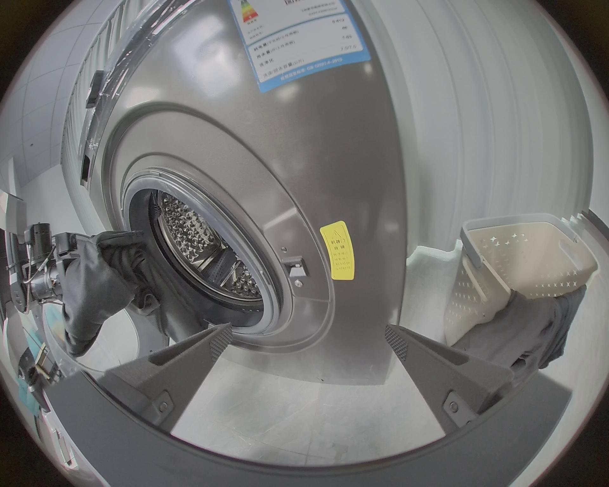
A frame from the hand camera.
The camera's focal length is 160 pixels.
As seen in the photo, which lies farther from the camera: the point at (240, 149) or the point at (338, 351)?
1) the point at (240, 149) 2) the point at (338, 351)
2
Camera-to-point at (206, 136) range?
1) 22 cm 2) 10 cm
2
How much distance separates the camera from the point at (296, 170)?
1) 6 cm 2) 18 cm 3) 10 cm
3
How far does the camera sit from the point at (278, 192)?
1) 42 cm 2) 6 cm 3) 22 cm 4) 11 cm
4
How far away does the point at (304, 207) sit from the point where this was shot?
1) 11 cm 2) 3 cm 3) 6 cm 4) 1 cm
1
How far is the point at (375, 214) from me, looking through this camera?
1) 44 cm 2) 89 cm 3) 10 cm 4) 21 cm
3
